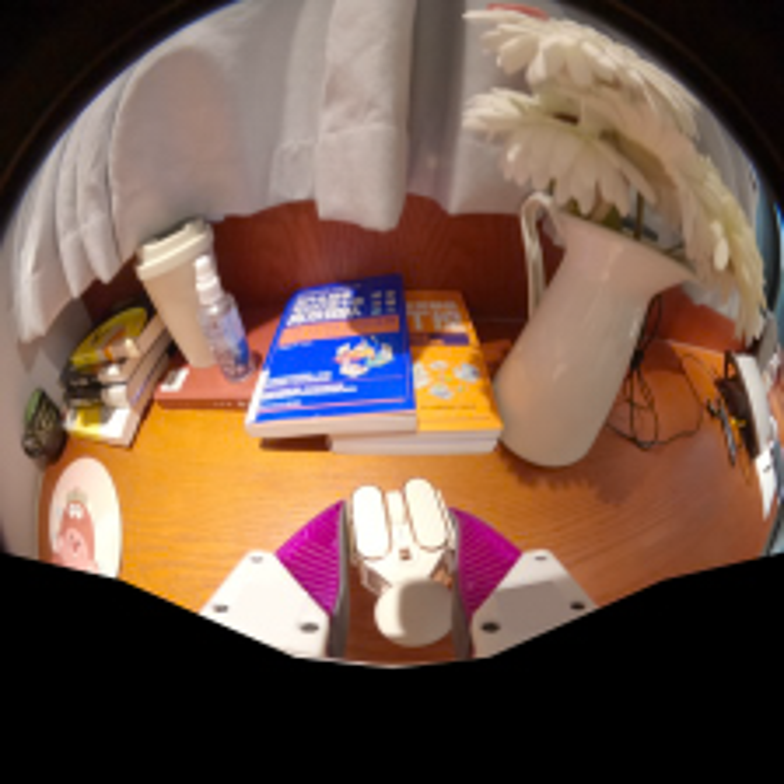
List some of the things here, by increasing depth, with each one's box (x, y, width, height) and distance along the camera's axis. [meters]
white pitcher vase: [494, 192, 199, 274]; 0.211 m
clear spray bottle: [196, 256, 60, 126]; 0.246 m
orange book: [329, 290, 171, 165]; 0.258 m
blue book: [245, 273, 171, 165]; 0.270 m
red book: [154, 308, 126, 102]; 0.291 m
black cable: [606, 294, 104, 158]; 0.325 m

